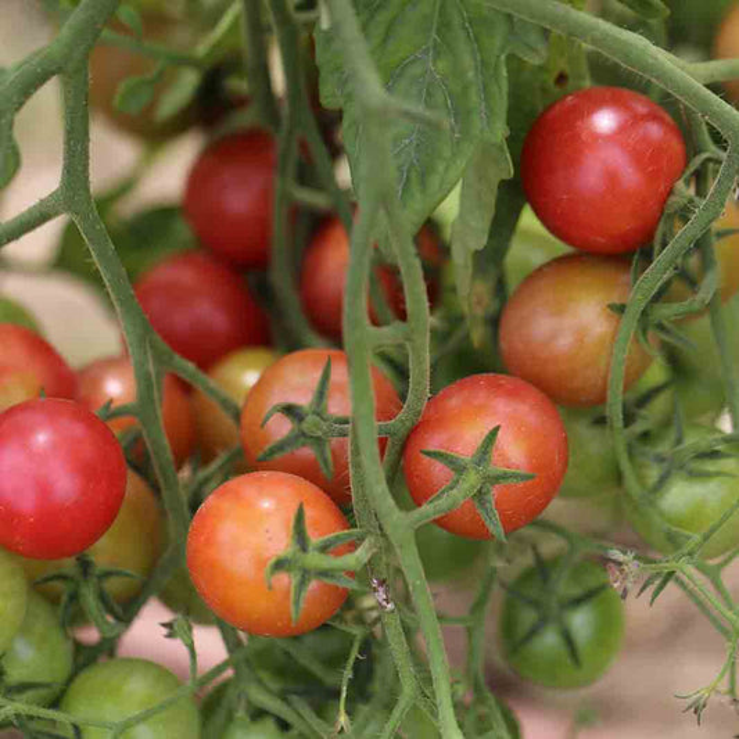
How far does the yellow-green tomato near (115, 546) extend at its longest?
27 mm
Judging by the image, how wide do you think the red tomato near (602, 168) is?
30 mm
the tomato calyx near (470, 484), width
19 mm
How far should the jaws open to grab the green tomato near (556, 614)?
27 mm
